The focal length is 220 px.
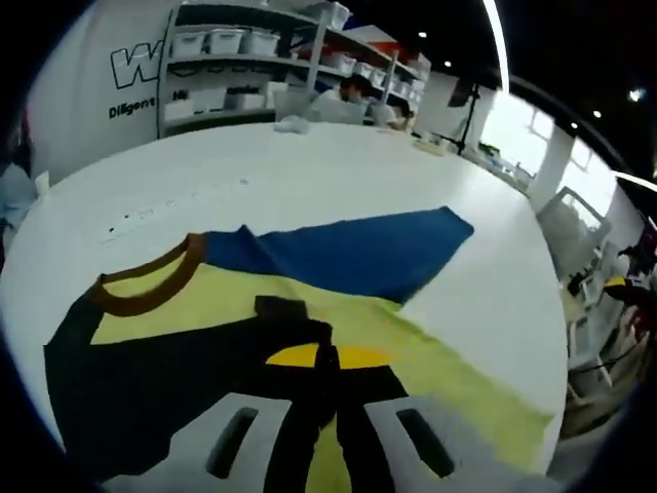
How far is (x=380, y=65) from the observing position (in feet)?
8.768

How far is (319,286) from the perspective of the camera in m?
0.191

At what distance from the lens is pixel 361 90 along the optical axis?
1.361 meters

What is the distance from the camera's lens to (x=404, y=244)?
0.269 meters

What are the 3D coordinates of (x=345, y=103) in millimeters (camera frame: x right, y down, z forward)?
(86, -963, 1249)

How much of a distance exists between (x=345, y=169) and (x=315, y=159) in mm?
78

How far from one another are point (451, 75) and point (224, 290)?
609.6 cm

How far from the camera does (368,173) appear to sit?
478mm

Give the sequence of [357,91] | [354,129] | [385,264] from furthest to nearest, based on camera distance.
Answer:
[357,91] → [354,129] → [385,264]

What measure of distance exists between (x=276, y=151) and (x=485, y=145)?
3754 millimetres

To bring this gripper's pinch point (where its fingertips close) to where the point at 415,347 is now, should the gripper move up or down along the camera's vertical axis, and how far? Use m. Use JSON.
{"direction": "down", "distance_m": 0.036}

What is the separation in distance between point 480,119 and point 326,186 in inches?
216.02

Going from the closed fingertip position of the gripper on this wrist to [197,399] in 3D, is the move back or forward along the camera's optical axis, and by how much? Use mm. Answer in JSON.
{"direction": "back", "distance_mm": 31}

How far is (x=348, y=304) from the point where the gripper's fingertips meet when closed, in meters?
0.057

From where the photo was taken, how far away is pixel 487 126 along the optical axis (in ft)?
11.572

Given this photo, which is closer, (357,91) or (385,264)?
(385,264)

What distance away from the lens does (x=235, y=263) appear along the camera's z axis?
0.626 ft

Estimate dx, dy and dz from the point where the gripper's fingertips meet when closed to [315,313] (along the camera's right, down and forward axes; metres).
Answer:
(-0.011, 0.003, 0.042)

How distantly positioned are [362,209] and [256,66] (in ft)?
8.721

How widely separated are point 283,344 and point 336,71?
2.753 meters

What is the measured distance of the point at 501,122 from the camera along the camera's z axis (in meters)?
3.252

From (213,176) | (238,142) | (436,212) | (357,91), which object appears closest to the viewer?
(213,176)

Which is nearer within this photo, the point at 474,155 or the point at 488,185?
the point at 488,185

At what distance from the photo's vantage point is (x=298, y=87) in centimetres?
217.8

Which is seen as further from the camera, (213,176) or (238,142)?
(238,142)

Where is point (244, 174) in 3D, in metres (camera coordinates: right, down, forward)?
(-0.161, -0.131, 0.363)

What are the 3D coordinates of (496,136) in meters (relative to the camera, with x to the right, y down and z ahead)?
(3.747, -2.511, 3.467)
